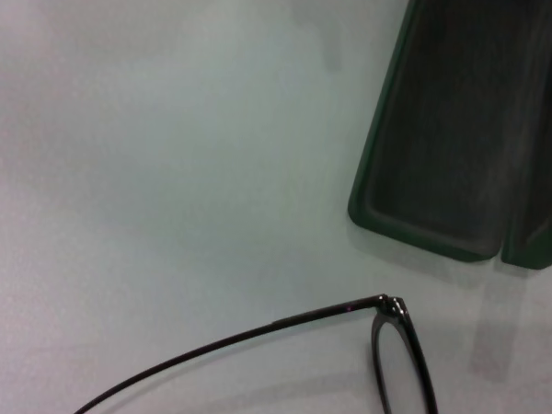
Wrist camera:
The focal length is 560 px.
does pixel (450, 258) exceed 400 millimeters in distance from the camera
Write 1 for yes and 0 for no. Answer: 0
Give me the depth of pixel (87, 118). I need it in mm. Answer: 239 millimeters
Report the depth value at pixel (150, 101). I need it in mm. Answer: 244 millimeters
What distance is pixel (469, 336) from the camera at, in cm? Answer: 24.3 centimeters
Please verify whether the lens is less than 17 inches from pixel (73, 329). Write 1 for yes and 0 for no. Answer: 1
